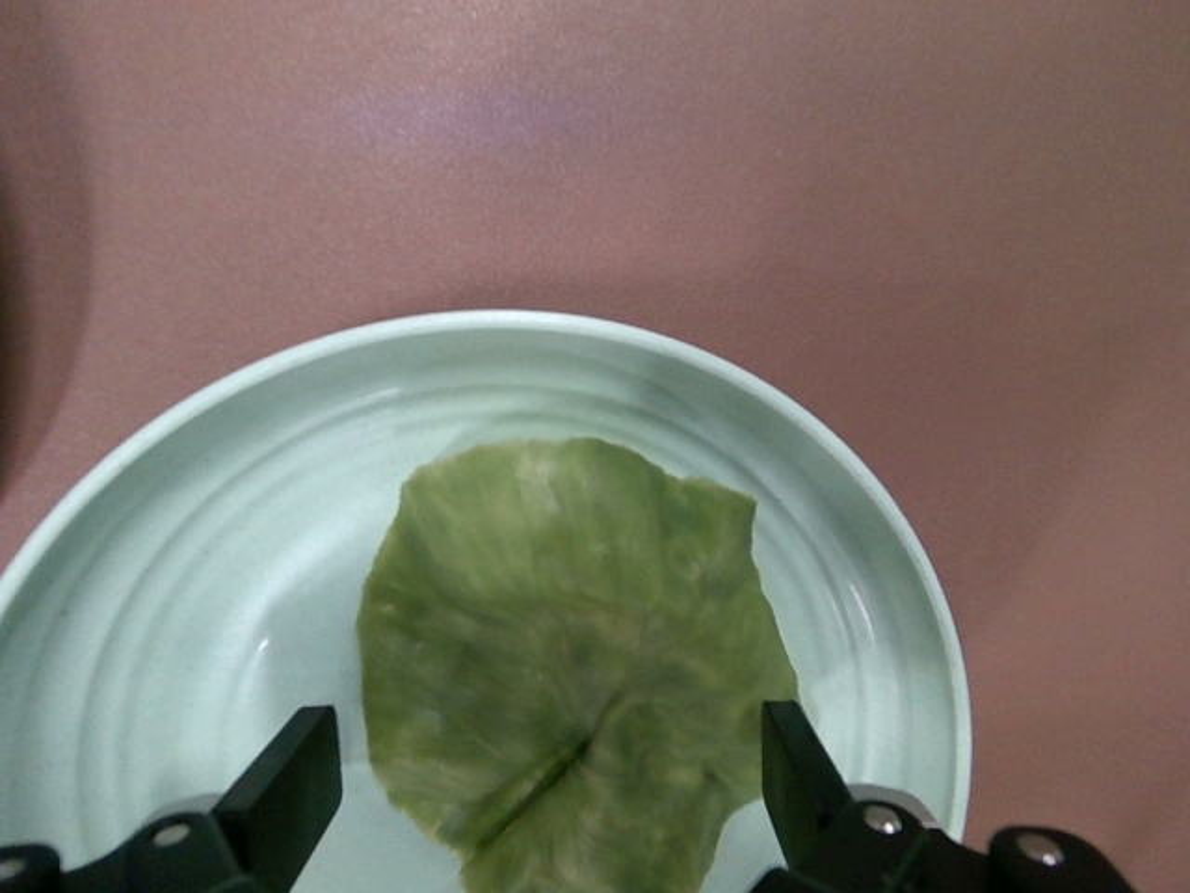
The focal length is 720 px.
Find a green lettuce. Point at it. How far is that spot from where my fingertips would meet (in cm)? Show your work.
Where the fingertips would meet: pixel (551, 711), depth ≈ 16.4 cm
Green lettuce: pixel (571, 650), depth ≈ 14.3 cm
Ahead = object depth - fingertip depth = 14.3 - 16.4 = -2.1 cm
Right of the fingertips ≈ 0.5 cm
Down from the fingertips ≈ -2.0 cm
Straight-line distance = √(ahead² + right² + down²) = √((-2.1)² + 0.5² + (-2.0)²) = 2.9 cm
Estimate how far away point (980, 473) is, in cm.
17.8
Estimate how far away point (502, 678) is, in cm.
14.6
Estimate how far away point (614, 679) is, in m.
0.144
